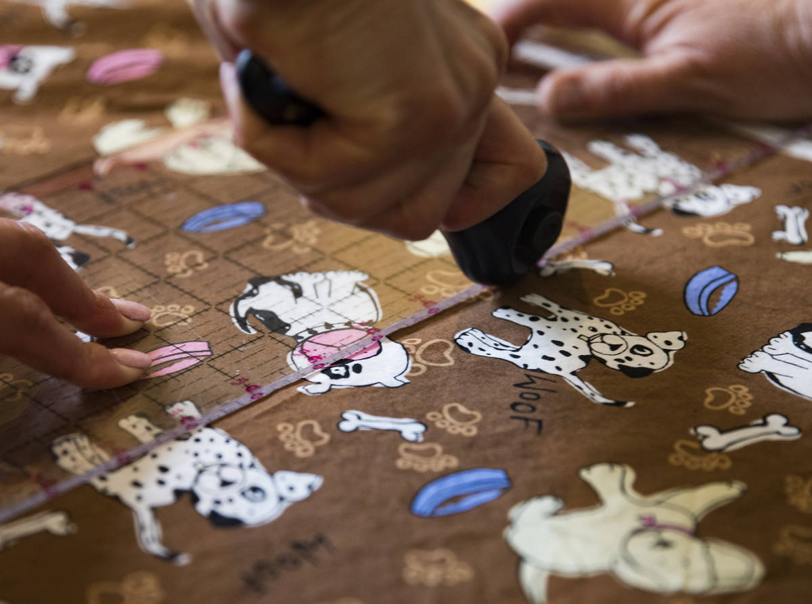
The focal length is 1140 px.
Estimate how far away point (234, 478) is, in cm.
39.7
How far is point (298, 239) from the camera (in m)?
0.523
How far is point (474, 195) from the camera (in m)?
0.431
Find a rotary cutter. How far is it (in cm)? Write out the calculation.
Location: (472, 244)
Opposite edges: (239, 79), (548, 247)
Size in the image = √((548 − 239)² + (247 − 79)²) = 352 px
Physical size ≈ 14.0 cm
Depth = focal length × physical size ÷ size in the image = 1140 × 14.0 ÷ 352 = 45.3 cm
